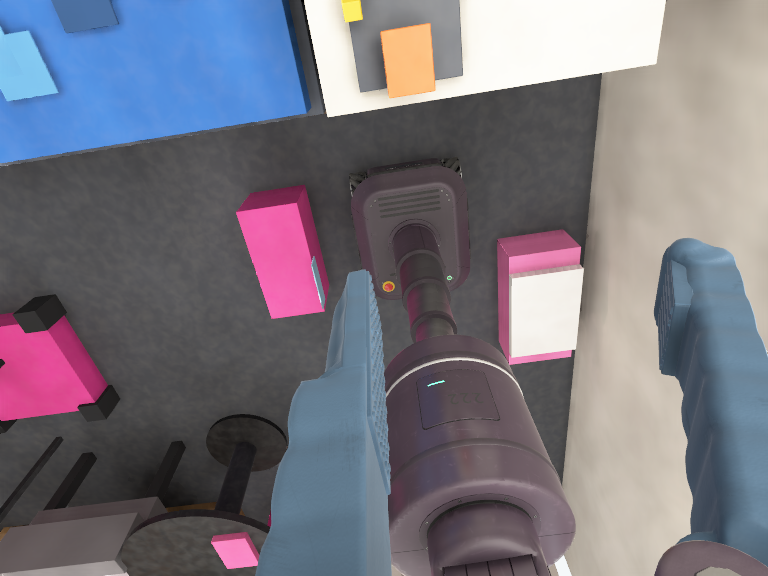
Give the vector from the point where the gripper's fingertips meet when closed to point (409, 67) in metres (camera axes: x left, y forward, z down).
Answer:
(-0.045, 0.508, -0.370)

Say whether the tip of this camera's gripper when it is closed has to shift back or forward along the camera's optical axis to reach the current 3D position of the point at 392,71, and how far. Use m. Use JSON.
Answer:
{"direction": "forward", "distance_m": 0.510}

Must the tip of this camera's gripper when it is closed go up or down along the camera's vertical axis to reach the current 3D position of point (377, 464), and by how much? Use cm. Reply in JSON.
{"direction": "down", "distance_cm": 4.4}

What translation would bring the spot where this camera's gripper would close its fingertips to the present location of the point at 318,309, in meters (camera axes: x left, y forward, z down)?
(0.259, 1.526, 0.080)

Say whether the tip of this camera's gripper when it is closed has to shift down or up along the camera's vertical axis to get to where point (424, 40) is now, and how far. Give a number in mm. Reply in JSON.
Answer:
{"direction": "up", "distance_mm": 404}

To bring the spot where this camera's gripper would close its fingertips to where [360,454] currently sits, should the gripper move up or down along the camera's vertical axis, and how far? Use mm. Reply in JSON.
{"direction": "down", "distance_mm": 34}

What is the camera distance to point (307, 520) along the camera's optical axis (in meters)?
0.092

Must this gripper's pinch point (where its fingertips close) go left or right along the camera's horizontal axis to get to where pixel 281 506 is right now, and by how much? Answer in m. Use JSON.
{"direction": "left", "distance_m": 0.019}

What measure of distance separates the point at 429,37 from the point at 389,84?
0.093m

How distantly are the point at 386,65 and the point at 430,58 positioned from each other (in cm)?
7.3

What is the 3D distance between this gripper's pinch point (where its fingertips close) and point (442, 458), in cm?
49.9

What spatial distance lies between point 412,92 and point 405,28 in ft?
0.309

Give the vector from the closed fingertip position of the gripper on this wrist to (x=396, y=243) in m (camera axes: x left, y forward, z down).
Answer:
(-0.048, 1.331, -0.165)

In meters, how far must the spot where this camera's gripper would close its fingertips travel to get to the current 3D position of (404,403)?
0.601

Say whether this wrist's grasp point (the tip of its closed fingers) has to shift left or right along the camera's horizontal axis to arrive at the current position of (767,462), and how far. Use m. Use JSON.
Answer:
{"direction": "right", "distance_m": 0.082}

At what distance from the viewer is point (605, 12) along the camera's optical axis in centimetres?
75.4

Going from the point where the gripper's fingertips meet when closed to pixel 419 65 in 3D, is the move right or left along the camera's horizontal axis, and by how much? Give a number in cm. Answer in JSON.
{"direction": "right", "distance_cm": 6.2}

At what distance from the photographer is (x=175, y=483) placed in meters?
2.574

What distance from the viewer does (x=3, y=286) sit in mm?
1882

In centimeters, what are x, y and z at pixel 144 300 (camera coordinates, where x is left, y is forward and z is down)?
(107.7, 193.8, 5.6)
